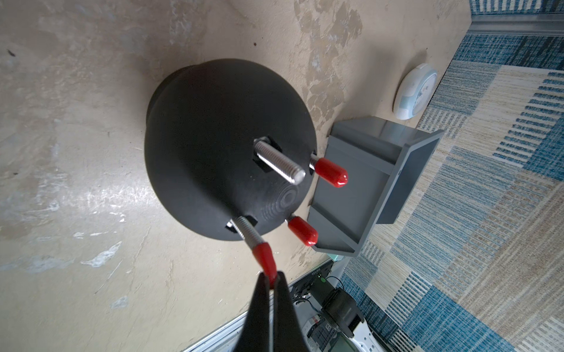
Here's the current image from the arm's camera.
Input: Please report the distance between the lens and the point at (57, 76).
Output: 12 cm
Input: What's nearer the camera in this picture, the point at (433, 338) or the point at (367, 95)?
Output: The point at (367, 95)
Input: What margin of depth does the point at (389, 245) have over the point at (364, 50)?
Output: 44 cm
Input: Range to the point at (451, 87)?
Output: 59 cm
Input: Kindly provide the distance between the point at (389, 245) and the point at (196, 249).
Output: 73 cm
